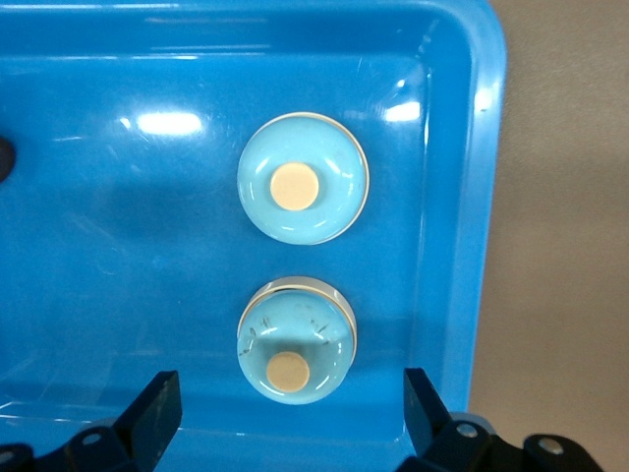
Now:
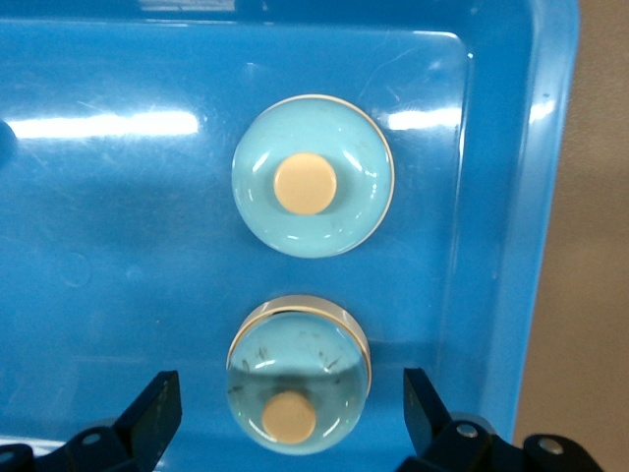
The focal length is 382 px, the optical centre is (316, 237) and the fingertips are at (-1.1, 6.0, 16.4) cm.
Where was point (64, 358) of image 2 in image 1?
[102, 336]
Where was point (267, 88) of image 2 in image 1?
[265, 107]
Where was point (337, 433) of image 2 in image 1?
[328, 386]
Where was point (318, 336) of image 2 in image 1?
[311, 307]
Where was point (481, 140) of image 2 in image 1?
[438, 145]
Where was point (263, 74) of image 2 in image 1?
[262, 95]
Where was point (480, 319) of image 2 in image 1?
[442, 293]
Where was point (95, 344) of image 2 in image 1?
[128, 323]
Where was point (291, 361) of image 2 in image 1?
[289, 327]
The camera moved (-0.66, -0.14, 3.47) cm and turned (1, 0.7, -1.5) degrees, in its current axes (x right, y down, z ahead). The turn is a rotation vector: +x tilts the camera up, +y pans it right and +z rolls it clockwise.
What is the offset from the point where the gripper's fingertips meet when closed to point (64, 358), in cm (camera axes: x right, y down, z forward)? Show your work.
In image 1: (102, 336)
Lens distortion: small
With the camera's turn undone = (102, 336) rotated by (-1, -0.7, 1.5) degrees = (92, 338)
Parallax in x = 92 − 64 = 28 px
Pixels from centre = 92 − 316 = -224 px
Depth = (focal length × move right − pixels from centre × move ahead) ÷ parallax = (382 × (-0.66) − (-224) × 3.47) ÷ 28 = (-252.12 − (-777.28)) ÷ 28 = 525.16 ÷ 28 = 18.8 cm
Right of the camera ≈ -12.6 cm
Down from the camera ≈ 6.0 cm
From the fingertips = (right, down, depth) − fingertips = (-12.6, 6.0, 18.8) − (-1.1, 6.0, 16.4) = (-11.5, 0.0, 2.4) cm
Would the fingertips close on that exact spot? no
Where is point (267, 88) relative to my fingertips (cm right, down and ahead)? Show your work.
In image 1: (265, 107)
Lens distortion: small
With the camera's turn undone = (265, 107) rotated by (-1, -0.7, 1.5) degrees = (264, 113)
Parallax in y = 113 − 88 = 25 px
Pixels from centre = 113 − 237 = -124 px
Depth = (focal length × move down − pixels from centre × move ahead) ÷ parallax = (382 × (-0.14) − (-124) × 3.47) ÷ 25 = (-53.48 − (-430.28)) ÷ 25 = 376.8 ÷ 25 = 15.1 cm
Right of the camera = (x − centre x) × depth ÷ focal length = (267 − 316) × 15.1 ÷ 382 = -1.9 cm
Down from the camera = (y − centre y) × depth ÷ focal length = (88 − 237) × 15.1 ÷ 382 = -5.9 cm
From the fingertips = (right, down, depth) − fingertips = (-1.9, -5.9, 15.1) − (-1.1, 6.0, 16.4) = (-0.8, -11.9, -1.3) cm
Would the fingertips close on that exact spot? no
